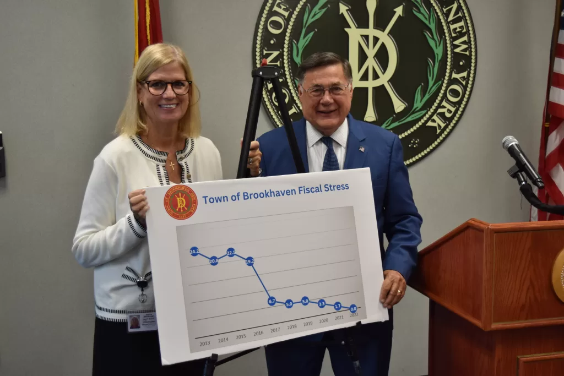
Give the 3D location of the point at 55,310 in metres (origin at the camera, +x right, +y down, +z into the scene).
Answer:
(-1.11, 0.60, 2.34)

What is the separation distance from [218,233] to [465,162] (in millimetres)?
1967

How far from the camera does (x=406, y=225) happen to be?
1640mm

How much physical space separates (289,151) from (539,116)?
1.90 metres

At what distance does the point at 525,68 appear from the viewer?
281 centimetres

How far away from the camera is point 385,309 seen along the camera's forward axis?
1471mm

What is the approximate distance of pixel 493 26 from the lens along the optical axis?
2738 millimetres

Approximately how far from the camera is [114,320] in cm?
154

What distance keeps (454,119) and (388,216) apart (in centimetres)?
131

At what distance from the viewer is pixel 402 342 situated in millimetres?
2859

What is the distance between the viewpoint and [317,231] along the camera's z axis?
1.42 meters

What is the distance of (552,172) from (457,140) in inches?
20.3

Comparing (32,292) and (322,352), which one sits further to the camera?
(32,292)

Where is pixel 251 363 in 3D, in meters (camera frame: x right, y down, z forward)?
(-0.17, 0.98, 2.65)

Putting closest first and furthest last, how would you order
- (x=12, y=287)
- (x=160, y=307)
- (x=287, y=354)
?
(x=160, y=307), (x=287, y=354), (x=12, y=287)

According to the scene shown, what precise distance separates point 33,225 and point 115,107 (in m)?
0.69

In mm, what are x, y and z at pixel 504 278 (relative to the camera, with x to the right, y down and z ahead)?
(611, 248, 1311)

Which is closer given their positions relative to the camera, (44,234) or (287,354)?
(287,354)

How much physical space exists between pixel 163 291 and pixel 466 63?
2.22 m

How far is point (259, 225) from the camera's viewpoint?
4.49ft

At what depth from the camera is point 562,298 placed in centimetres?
135

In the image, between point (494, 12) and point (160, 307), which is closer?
point (160, 307)

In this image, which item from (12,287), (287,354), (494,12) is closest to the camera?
(287,354)
